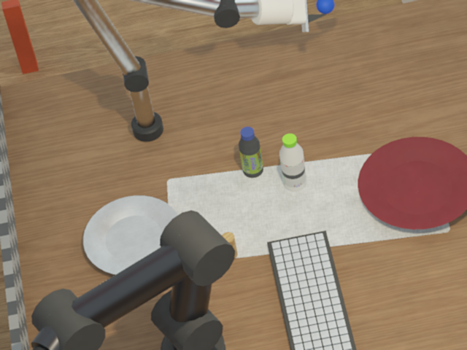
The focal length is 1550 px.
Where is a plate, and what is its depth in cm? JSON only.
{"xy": [125, 231], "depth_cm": 340.5}
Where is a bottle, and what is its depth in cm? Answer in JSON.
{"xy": [292, 164], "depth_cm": 335.5}
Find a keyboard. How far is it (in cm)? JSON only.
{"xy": [310, 293], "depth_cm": 323.3}
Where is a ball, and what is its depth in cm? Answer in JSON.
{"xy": [325, 6], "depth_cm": 335.2}
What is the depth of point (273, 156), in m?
3.501
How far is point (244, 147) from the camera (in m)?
3.394
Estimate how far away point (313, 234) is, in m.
3.330
